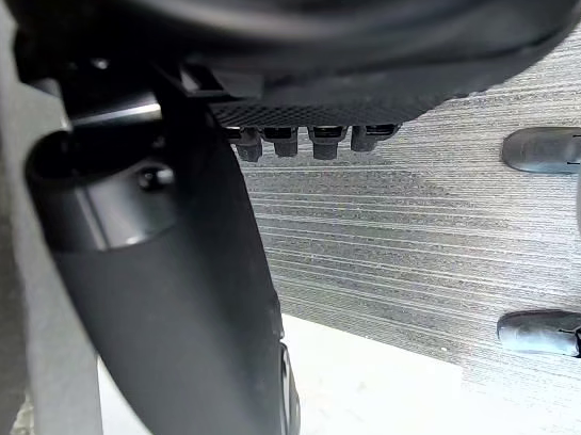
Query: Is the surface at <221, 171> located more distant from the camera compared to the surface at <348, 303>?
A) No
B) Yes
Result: A) No
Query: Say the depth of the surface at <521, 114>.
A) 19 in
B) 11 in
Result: A) 19 in
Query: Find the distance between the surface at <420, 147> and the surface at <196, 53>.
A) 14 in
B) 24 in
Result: B) 24 in
